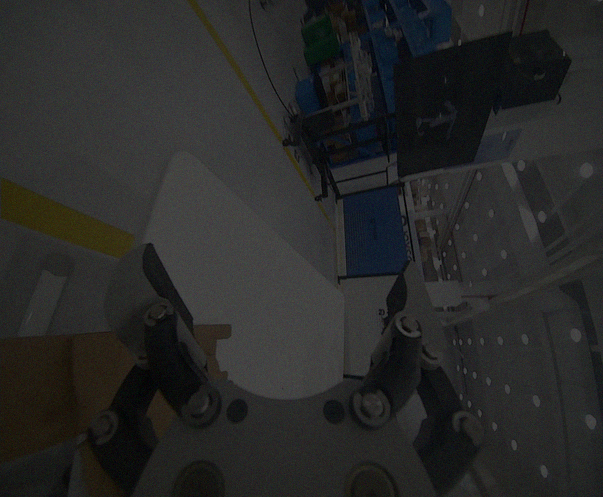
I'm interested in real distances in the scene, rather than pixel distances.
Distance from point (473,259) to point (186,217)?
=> Roughly 5.62 m.
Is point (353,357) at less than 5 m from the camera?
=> Yes.
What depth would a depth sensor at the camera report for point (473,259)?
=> Roughly 4.36 m.
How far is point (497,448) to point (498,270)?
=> Roughly 3.89 m.
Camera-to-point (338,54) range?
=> Roughly 3.39 m.
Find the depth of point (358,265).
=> Roughly 3.65 m.
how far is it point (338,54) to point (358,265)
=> Roughly 3.37 m.
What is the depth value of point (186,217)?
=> Roughly 0.26 m.
